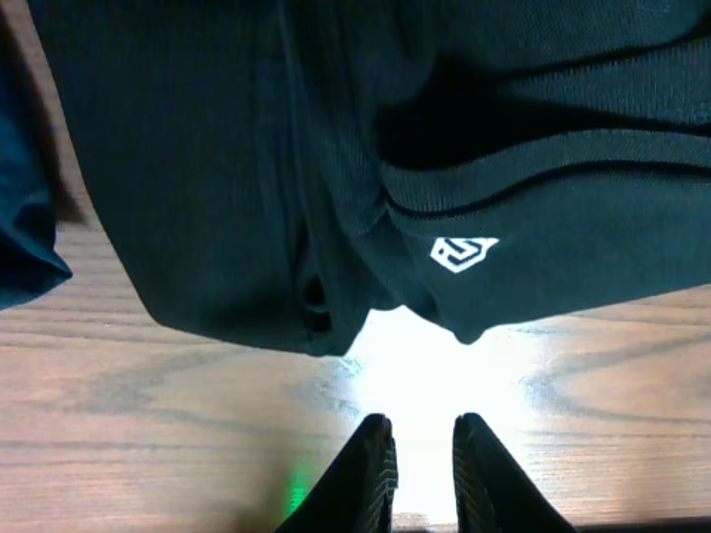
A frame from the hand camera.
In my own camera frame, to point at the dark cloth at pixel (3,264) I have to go up.
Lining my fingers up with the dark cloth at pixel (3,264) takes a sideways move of 12 cm to the left.
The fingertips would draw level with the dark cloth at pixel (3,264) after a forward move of 5 cm.
